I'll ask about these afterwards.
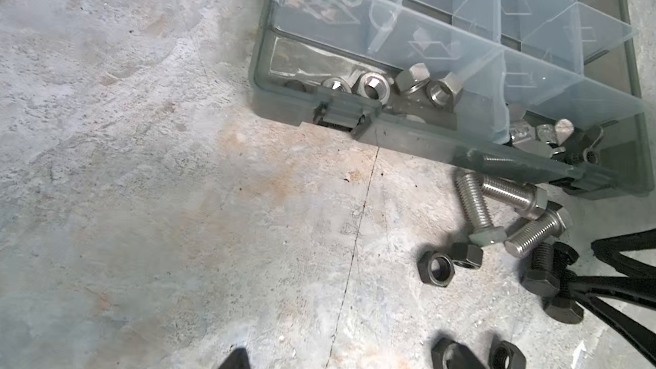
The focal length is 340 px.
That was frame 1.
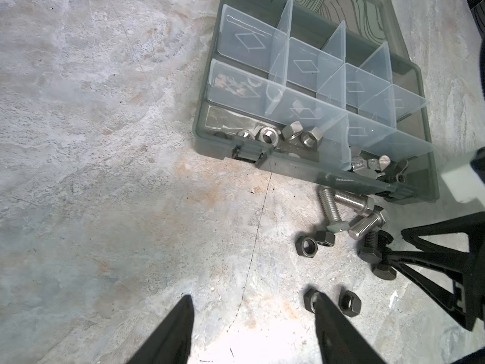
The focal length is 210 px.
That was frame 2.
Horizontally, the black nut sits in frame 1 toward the right.
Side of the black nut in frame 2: right.
